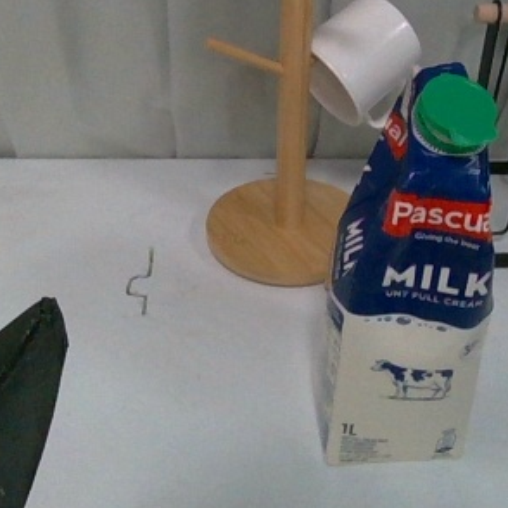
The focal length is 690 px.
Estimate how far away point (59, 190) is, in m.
0.585
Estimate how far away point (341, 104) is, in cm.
48.7
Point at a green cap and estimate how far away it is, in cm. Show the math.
Pixel: (453, 109)
Endpoints: (419, 95), (495, 138)
Size in pixels = √((495 − 419)² + (138 − 95)²) = 87 px
Real size ≈ 3.4 cm
Distance = focal length × real size / size in pixels = 690 × 3.4 / 87 = 27.0 cm
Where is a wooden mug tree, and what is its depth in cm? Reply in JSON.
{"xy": [273, 225], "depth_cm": 52.6}
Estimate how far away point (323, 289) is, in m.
0.486
